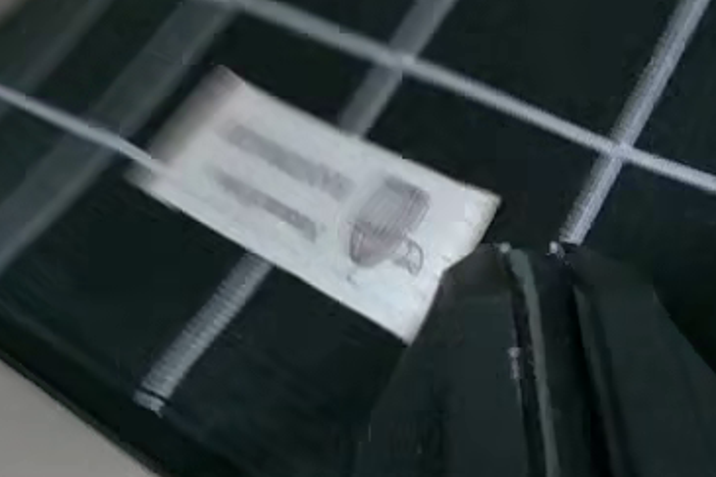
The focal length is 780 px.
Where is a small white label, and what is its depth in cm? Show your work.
Position in the image: (354, 218)
Edge pixels: (276, 264), (349, 136)
Apparent size = √((349 − 276)² + (264 − 136)²) = 147 px
Real size ≈ 2.4 cm
Distance from the camera = focal length × real size / apparent size = 780 × 2.4 / 147 = 12.7 cm
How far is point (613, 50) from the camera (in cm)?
12.4
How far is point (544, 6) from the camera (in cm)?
13.1
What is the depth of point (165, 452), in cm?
10.3
